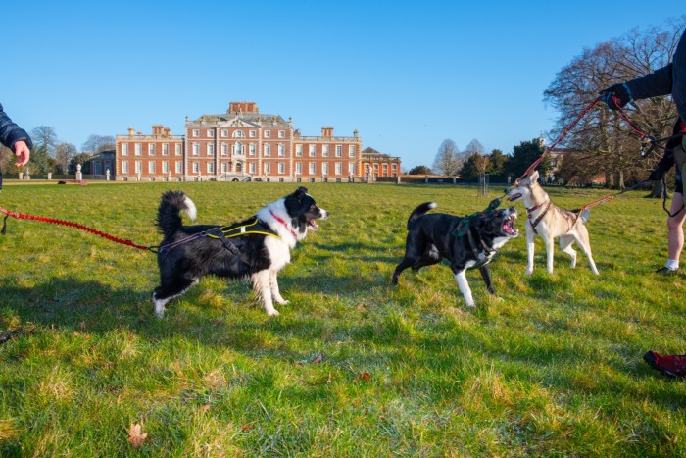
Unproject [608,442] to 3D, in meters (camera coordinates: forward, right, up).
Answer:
(2.29, 1.45, -1.17)

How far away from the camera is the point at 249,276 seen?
4980 mm

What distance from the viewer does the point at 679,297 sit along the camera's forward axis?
5484 mm

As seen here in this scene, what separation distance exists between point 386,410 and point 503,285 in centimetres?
414

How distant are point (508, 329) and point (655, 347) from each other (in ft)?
4.11

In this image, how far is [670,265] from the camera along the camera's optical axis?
7051mm

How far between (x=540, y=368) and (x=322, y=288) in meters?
3.24

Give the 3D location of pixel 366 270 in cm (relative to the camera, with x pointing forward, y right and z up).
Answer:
(700, 38, -69)

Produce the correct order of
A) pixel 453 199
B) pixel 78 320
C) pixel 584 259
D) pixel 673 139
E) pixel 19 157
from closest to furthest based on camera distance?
pixel 19 157
pixel 78 320
pixel 673 139
pixel 584 259
pixel 453 199

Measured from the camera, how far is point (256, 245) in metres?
5.04

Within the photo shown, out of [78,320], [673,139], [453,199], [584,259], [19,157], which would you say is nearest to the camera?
[19,157]

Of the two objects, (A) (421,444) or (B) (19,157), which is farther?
(B) (19,157)

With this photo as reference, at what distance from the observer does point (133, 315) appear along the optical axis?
4.57 meters

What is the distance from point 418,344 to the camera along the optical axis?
147 inches

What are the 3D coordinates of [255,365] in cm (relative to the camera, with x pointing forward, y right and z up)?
(310, -65, -101)

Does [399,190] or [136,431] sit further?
[399,190]

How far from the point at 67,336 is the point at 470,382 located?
3.24 metres

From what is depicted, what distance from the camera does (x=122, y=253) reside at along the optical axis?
8.10 m

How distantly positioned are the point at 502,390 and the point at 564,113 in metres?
33.6

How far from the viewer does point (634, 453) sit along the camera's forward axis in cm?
222

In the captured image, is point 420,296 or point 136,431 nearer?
point 136,431

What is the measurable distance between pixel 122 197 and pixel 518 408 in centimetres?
2361

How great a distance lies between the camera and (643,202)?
87.1 feet
